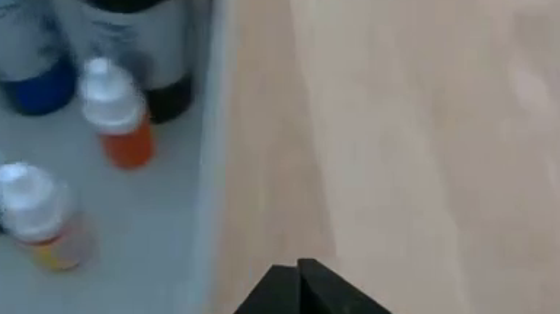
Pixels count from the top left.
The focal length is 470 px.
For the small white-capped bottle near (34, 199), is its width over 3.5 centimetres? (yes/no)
No.

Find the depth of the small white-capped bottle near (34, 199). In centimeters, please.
I'd say 13.0 centimetres.

